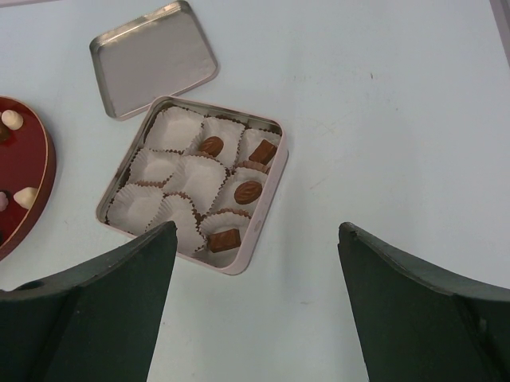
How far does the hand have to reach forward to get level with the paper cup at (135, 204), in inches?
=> approx. 6.3 in
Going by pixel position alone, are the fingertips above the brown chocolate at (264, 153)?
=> no
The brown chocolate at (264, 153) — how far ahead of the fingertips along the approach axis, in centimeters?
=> approx. 19.8 cm
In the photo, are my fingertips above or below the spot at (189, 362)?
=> above
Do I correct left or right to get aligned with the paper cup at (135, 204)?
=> left
